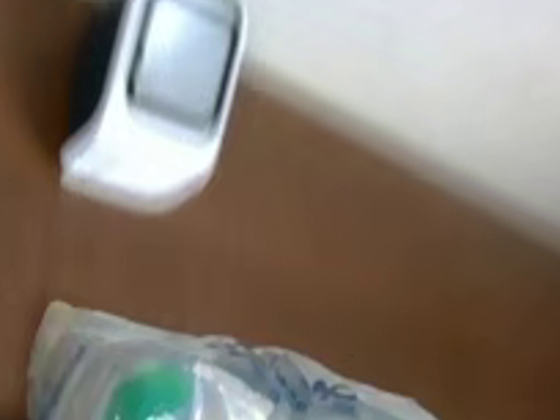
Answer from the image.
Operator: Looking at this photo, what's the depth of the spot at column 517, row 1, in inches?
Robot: 25.1 inches.
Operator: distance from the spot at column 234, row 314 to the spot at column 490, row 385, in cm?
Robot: 31.5 centimeters.
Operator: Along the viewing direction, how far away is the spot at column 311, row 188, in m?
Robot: 0.732 meters.
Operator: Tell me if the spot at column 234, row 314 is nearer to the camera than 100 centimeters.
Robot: Yes.
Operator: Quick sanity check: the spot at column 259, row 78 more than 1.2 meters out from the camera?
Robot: No.
